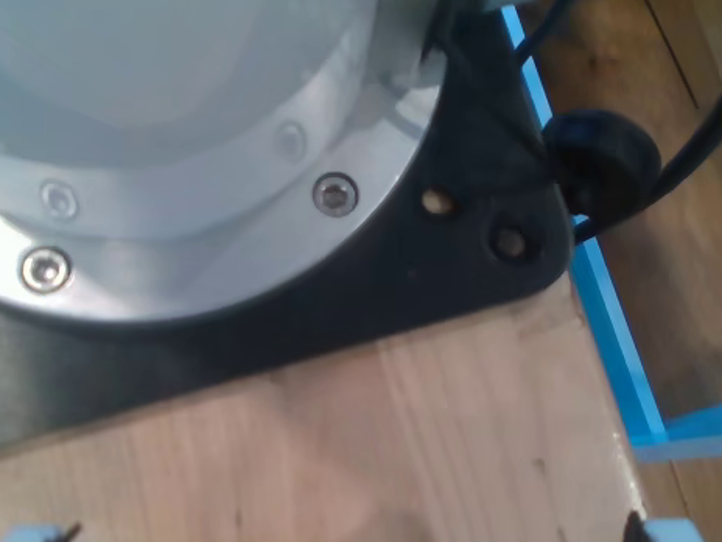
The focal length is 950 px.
1. Tell me the distance from the camera to the spot at (686, 271). Use inches. Number only.
41.3
2. Tell me the distance from the camera to the spot at (473, 374). Use inches. Number only.
7.5
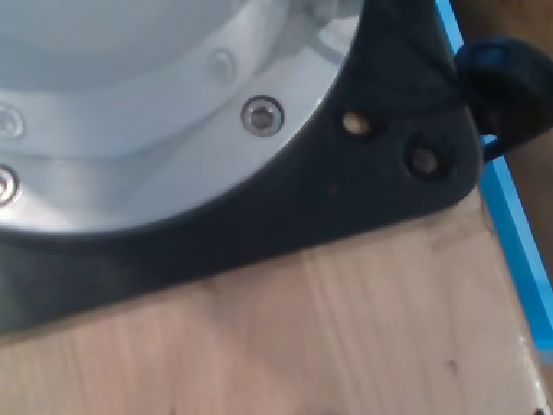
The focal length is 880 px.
3. Tell me the distance from the camera to the spot at (98, 118). Use inches. Number only.
4.8
4. Tell me the distance from the camera to the spot at (281, 39). Use inches. Number only.
5.6
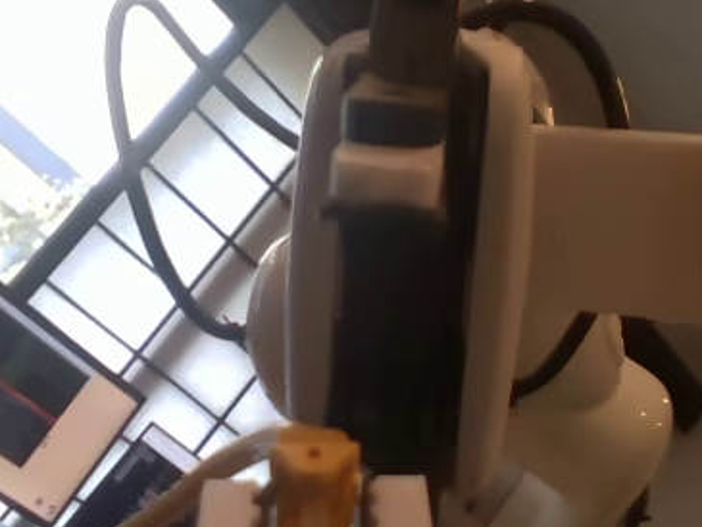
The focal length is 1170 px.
5. Tell me the distance from the camera to the spot at (252, 43). Use inches. Number only.
138.5
6. Tell me the distance from the camera to the spot at (27, 60). Use inches. Number only.
122.6
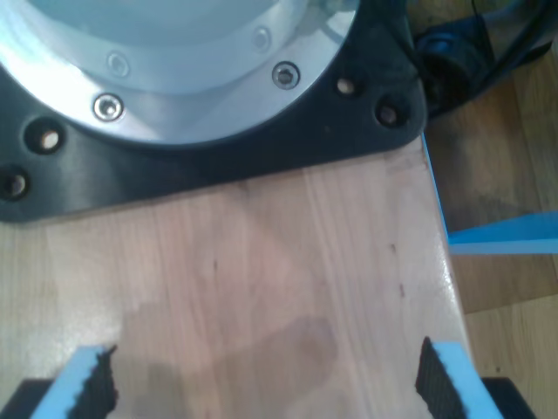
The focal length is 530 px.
7. Tell me the distance from the camera to the spot at (108, 48). Use inches. Number only.
4.0
8. Tell me the distance from the camera to the spot at (334, 154). Use inches. Number only.
6.9
